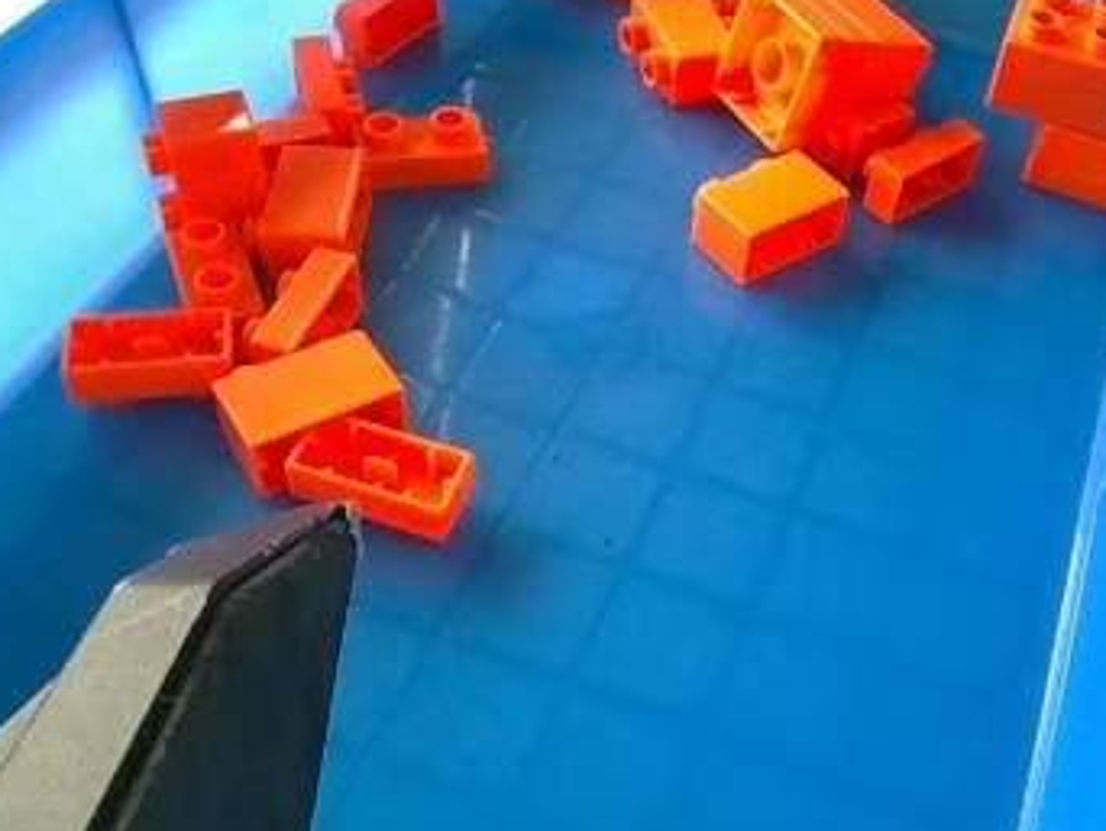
(1) In normalised coordinates running from -1 at the right edge to +1 at the left edge, is the blue bin at (780, 813)'s horizontal coordinate negative or positive?
Solution: negative
(2) If the arm swaps the places of the small orange block at (771, 215) and the red-orange block at (153, 354), which way does the red-orange block at (153, 354) travel in the image, left or right?
Solution: right
(3) If you stuck a marker halfway between the small orange block at (771, 215) and the red-orange block at (153, 354), which side of the marker would the small orange block at (771, 215) be on, right or left?
Solution: right
(4) The blue bin at (780, 813) would end up on which side, right or left, if the picture were turned through 360°?
Solution: right
